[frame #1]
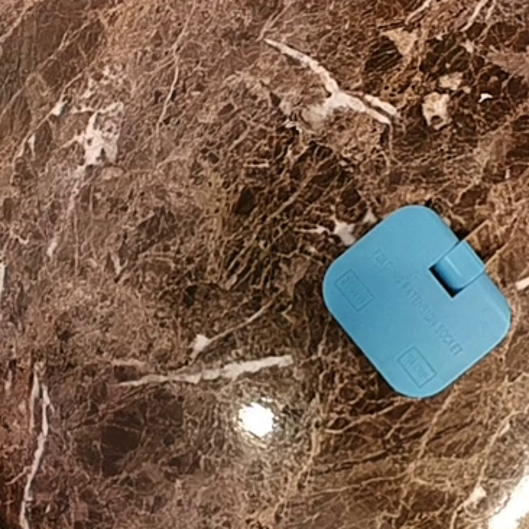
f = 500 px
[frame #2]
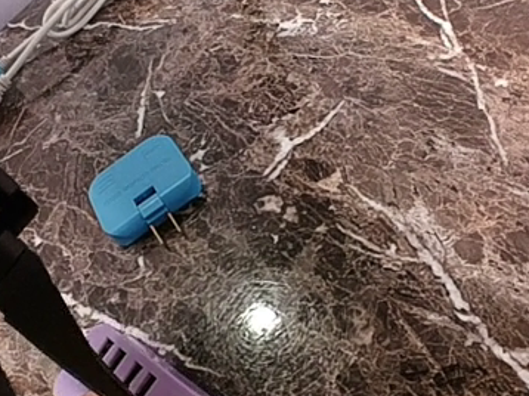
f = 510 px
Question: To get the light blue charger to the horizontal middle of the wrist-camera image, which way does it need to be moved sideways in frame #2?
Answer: Right.

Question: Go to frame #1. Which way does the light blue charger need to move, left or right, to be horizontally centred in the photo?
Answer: Left.

